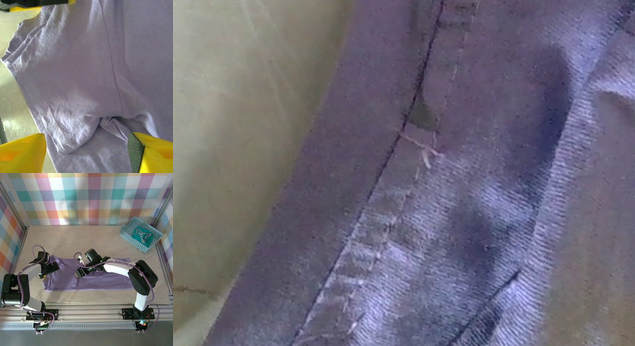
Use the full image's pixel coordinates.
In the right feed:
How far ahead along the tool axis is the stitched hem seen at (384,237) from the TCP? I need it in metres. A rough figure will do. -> 0.01
